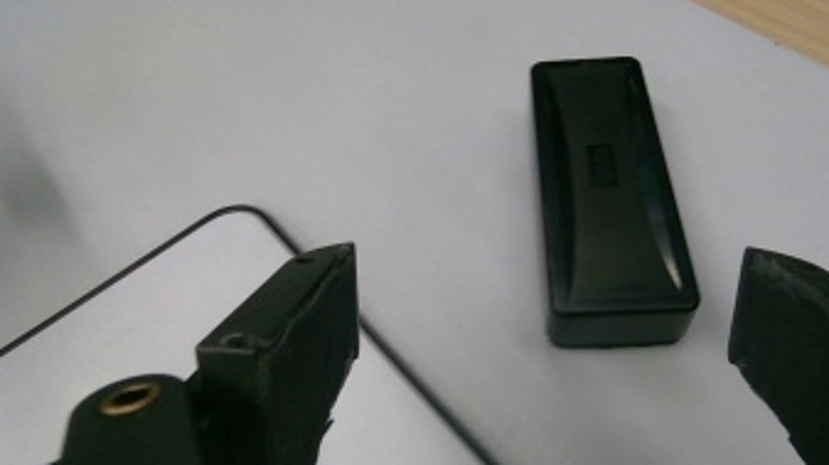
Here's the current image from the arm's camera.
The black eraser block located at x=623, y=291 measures 4.6 centimeters across.
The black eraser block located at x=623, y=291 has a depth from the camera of 17.3 centimeters.
